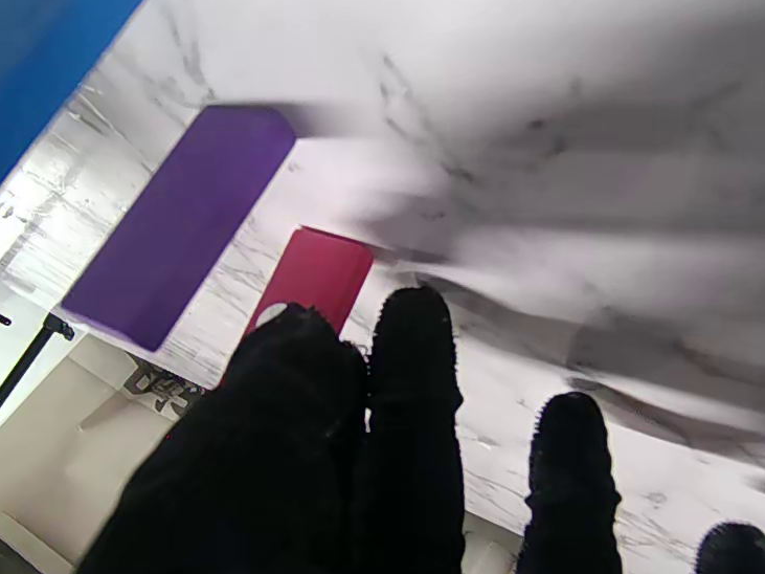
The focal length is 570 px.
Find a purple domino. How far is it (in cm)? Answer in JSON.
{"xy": [131, 294], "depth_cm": 8.5}
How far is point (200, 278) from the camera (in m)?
0.089
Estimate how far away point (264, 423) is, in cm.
7.6
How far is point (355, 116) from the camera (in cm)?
8.4
